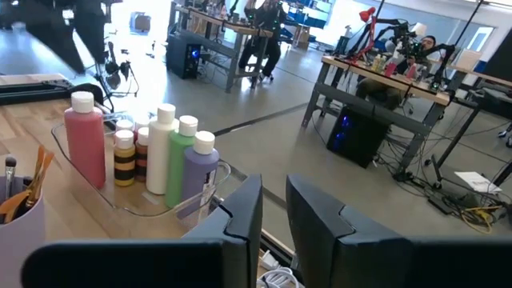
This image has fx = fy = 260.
Please tell me the depth of the white-capped bottle seen at (x=164, y=124) as seen from the camera. Use inches.

Around 16.0 inches

I'm curious how wide the white cap seen at (x=205, y=137) is. Use inches.

Around 1.1 inches

Checking: how far is the tall teal bottle seen at (x=182, y=138) from my camera right now? Use inches.

Around 15.1 inches

